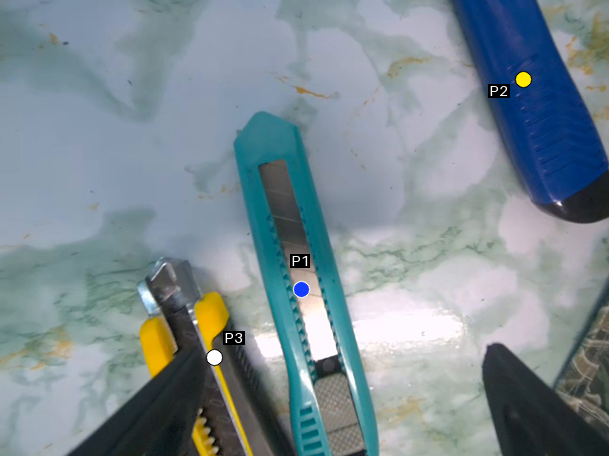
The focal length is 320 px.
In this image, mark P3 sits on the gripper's left.
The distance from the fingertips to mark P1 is one inch.
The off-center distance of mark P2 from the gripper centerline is three inches right.
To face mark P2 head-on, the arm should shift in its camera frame up.
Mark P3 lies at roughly four inches from the camera.
